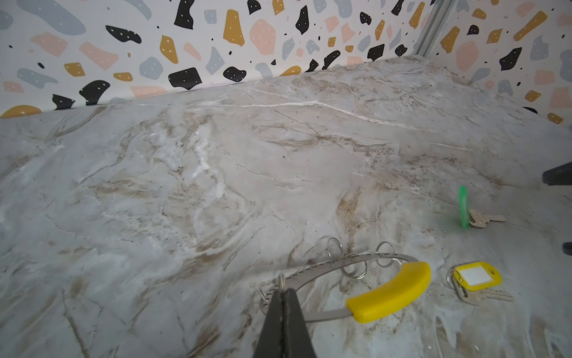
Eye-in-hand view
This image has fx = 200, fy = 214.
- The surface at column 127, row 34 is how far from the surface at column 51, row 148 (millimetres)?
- 198 mm
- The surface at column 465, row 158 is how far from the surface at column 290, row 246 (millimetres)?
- 312 mm
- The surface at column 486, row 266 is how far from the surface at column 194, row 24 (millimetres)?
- 522 mm
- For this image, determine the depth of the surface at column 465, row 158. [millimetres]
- 309 mm
